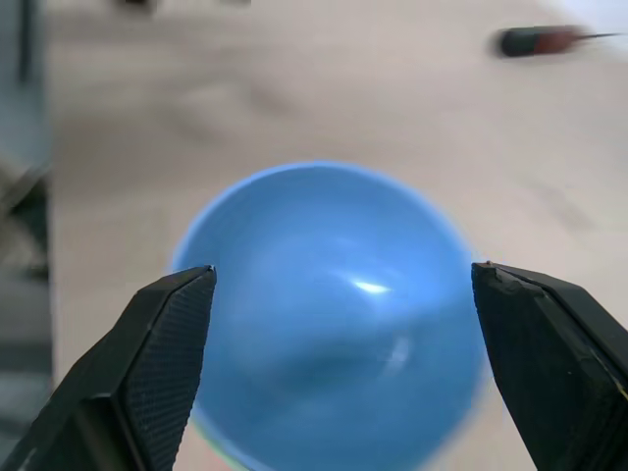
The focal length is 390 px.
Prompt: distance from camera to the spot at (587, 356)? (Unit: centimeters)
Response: 6.2

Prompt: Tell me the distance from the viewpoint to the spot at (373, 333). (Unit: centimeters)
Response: 20.0

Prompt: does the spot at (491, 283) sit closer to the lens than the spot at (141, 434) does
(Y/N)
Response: N

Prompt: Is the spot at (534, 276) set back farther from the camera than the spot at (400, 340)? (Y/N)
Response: N

